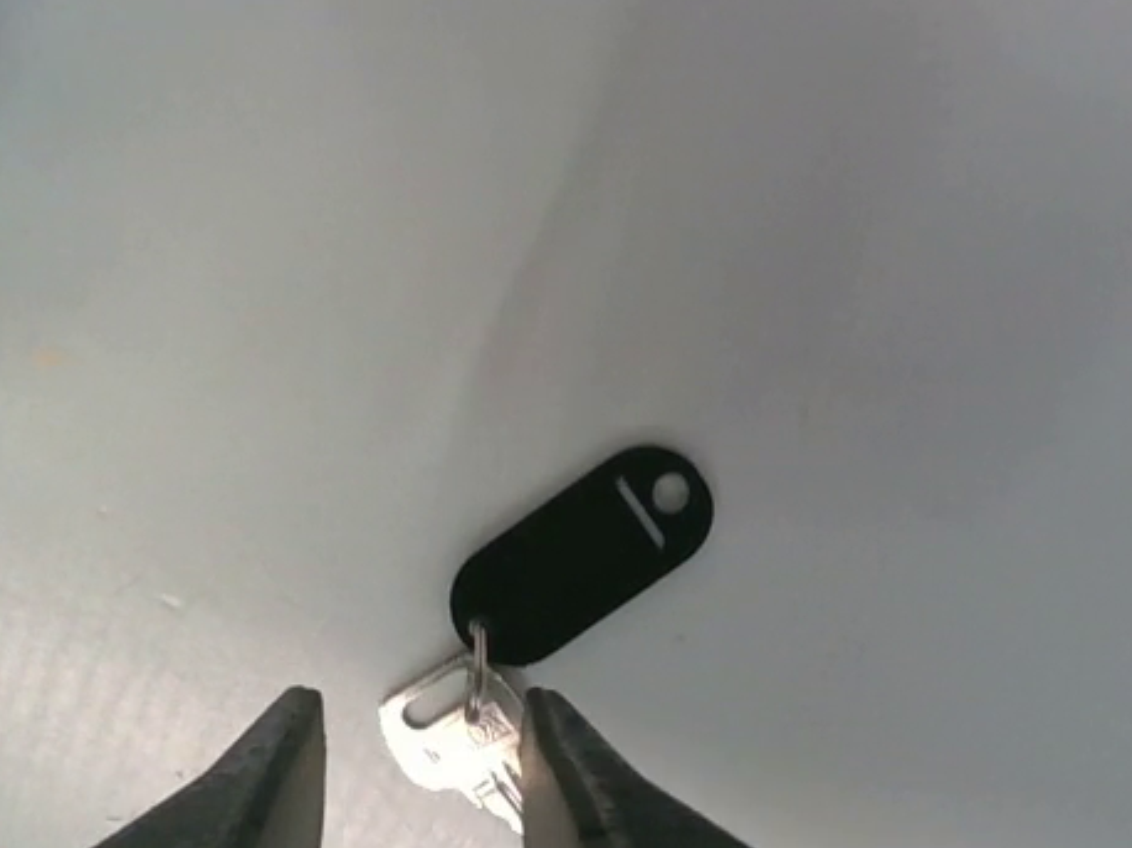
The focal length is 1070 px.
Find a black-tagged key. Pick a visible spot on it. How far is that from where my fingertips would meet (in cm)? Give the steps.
Where the fingertips would meet: pixel (418, 707), depth ≈ 14.9 cm
Black-tagged key: pixel (621, 522), depth ≈ 17.7 cm
Ahead = object depth − fingertip depth = 17.7 − 14.9 = 2.8 cm
Right of the fingertips ≈ 3.3 cm
Down from the fingertips ≈ -2.7 cm
Straight-line distance = √(ahead² + right² + down²) = √(2.8² + 3.3² + (-2.7)²) = 5.1 cm
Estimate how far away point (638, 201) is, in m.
0.169
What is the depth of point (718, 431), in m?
0.175
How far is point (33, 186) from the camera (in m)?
0.176
